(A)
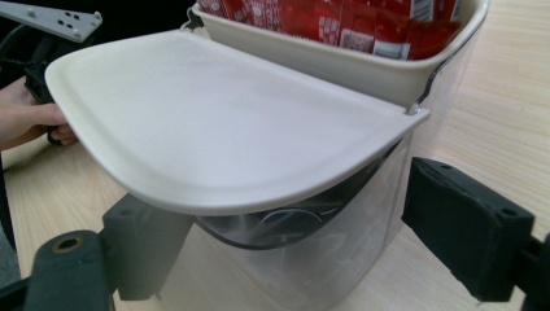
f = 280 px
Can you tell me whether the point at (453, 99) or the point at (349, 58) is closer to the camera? the point at (349, 58)
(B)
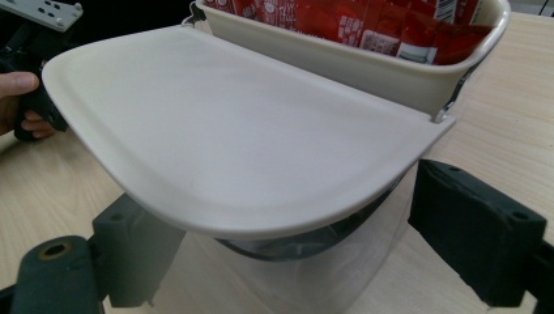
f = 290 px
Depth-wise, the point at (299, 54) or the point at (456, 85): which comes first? the point at (456, 85)
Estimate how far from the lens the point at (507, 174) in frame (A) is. 204 mm
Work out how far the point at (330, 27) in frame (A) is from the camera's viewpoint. 112 mm
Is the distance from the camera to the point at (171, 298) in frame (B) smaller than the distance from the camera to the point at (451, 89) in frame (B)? nope
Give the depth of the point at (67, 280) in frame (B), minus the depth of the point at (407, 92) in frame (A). -49 mm
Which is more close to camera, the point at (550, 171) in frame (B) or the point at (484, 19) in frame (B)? the point at (484, 19) in frame (B)
